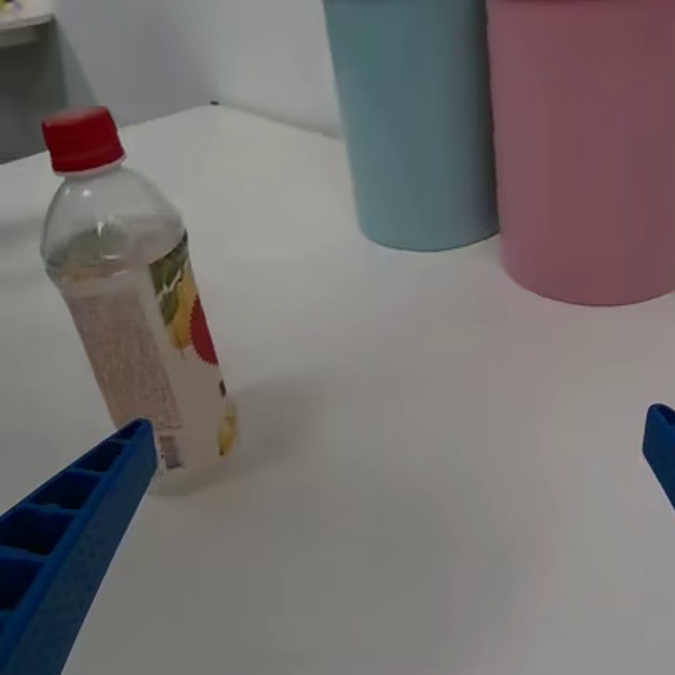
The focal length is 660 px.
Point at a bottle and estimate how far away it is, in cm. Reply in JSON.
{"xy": [125, 267], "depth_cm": 30.4}
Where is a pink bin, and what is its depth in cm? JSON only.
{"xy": [600, 103], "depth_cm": 42.2}
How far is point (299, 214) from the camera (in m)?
0.683
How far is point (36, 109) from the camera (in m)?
1.948
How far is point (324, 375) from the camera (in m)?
0.446
